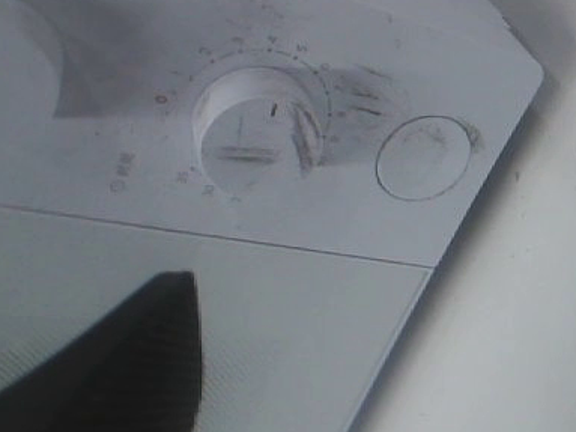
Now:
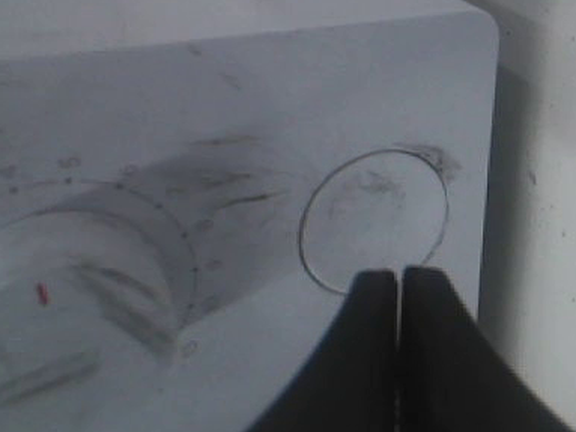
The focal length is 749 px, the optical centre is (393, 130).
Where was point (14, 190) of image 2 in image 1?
[270, 50]
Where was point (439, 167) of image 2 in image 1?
[473, 143]
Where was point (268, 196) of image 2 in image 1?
[380, 114]
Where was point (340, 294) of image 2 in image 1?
[384, 189]
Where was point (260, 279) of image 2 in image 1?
[352, 159]
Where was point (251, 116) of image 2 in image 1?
[397, 66]
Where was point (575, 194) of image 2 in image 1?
[541, 193]
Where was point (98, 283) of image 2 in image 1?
[297, 117]
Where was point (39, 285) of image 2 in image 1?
[275, 104]
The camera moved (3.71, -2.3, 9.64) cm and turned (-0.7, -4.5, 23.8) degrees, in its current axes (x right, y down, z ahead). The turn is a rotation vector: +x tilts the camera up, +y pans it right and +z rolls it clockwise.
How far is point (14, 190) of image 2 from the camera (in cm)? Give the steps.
Same point in image 1: (270, 50)
Lens distortion: small
Corrected for the turn = (270, 50) rotated by (0.7, 4.5, -23.8) degrees = (305, 86)
Parallax in x = 305 - 14 = 291 px
Pixels from centre = 305 - 393 = -88 px
Depth = (focal length * move right - pixels from centre * move ahead) / parallax = (749 * 3.71 - (-88) * 9.64) / 291 = (2778.79 - (-848.32)) / 291 = 3627.11 / 291 = 12.5 cm
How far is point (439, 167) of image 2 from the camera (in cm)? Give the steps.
Same point in image 1: (473, 143)
Lens distortion: small
Corrected for the turn = (473, 143) rotated by (0.7, 4.5, -23.8) degrees = (528, 88)
Parallax in x = 528 - 439 = 89 px
Pixels from centre = 528 - 393 = 135 px
Depth = (focal length * move right - pixels from centre * move ahead) / parallax = (749 * 3.71 - 135 * 9.64) / 89 = (2778.79 - 1301.4) / 89 = 1477.39 / 89 = 16.6 cm
